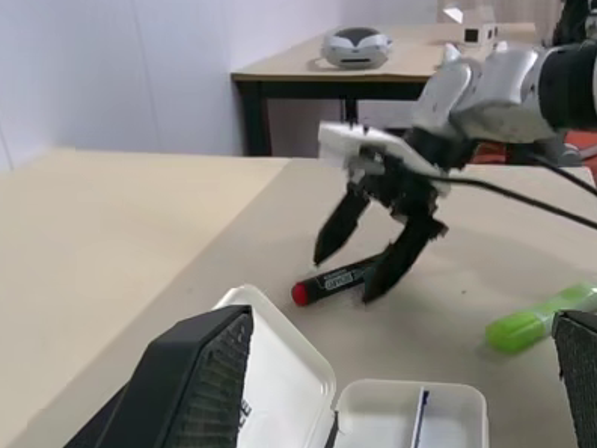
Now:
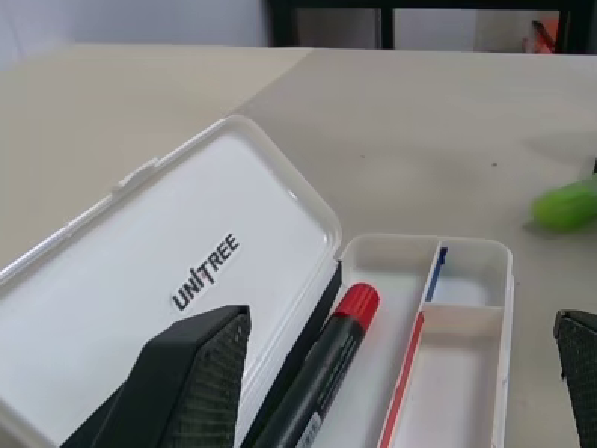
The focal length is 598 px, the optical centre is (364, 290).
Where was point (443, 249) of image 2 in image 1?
[425, 393]
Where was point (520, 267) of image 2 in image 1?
[493, 406]
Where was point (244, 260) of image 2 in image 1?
[257, 429]
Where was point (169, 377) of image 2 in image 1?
on the gripper
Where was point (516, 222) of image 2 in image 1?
[487, 356]
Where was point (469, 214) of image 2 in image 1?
[445, 349]
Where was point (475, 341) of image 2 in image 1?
out of view
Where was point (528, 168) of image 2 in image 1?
[494, 295]
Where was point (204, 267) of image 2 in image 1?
hidden
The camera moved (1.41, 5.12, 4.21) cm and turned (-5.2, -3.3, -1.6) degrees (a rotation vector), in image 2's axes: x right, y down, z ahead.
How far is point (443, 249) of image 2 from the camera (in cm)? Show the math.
Match in image 1: (425, 393)
Lens distortion: small
Corrected for the turn = (425, 393) rotated by (5.2, 3.3, 1.6) degrees = (457, 341)
Disparity in y = 341 - 249 = 92 px
Pixels from centre = 341 - 290 = 51 px
Depth = (focal length * move down - pixels from centre * move ahead) / disparity = (598 * 5.12 - 51 * 4.21) / 92 = (3061.76 - 214.71) / 92 = 2847.05 / 92 = 30.9 cm
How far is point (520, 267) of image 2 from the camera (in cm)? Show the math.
Match in image 1: (493, 406)
Lens distortion: small
Corrected for the turn = (493, 406) rotated by (5.2, 3.3, 1.6) degrees = (525, 356)
Disparity in y = 356 - 267 = 89 px
Pixels from centre = 356 - 290 = 66 px
Depth = (focal length * move down - pixels from centre * move ahead) / disparity = (598 * 5.12 - 66 * 4.21) / 89 = (3061.76 - 277.86) / 89 = 2783.9 / 89 = 31.3 cm
